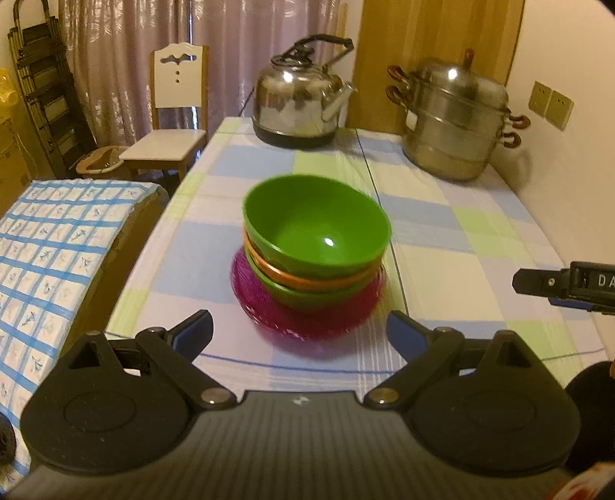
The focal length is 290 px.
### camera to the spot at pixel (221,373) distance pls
I'd estimate 28.0 cm.

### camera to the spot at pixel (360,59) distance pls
I'd estimate 66.8 cm.

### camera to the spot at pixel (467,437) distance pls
I'd estimate 4.0 cm.

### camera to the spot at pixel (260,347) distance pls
I'd estimate 30.9 cm.

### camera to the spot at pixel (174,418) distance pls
I'd estimate 4.8 cm.

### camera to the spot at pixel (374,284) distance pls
I'd estimate 32.9 cm.

